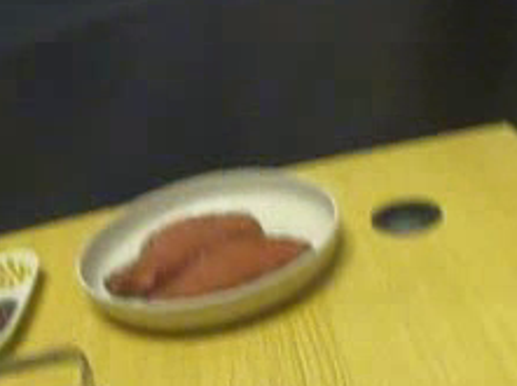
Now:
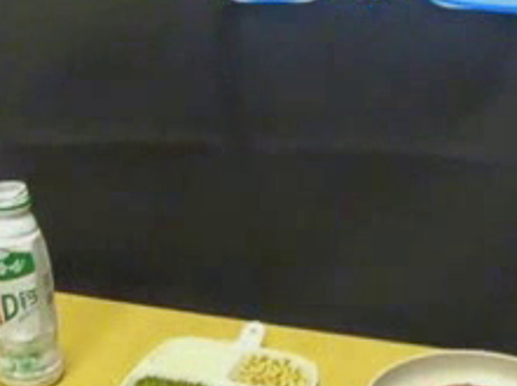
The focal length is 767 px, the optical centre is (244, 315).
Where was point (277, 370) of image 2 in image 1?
[0, 273]
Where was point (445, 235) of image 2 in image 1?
[128, 96]
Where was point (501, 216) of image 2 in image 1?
[175, 58]
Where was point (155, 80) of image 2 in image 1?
out of view
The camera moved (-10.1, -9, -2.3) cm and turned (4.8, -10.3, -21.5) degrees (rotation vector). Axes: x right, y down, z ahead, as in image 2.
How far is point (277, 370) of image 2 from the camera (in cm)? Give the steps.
In image 1: (0, 273)
Lens distortion: too large to triangulate
Depth ≈ 65.5 cm
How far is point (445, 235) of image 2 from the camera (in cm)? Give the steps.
In image 1: (128, 96)
Lens distortion: too large to triangulate
Depth ≈ 74.0 cm
